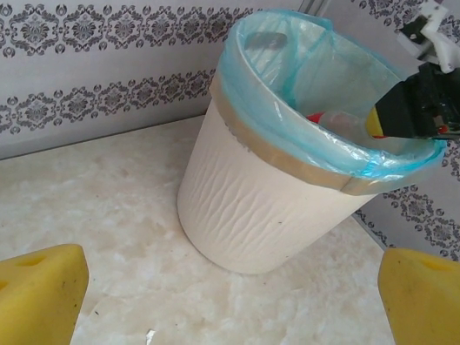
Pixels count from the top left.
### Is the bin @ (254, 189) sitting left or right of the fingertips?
right

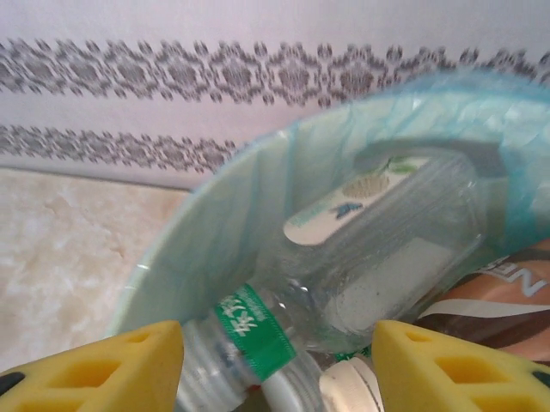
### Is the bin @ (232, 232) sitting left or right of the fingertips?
left

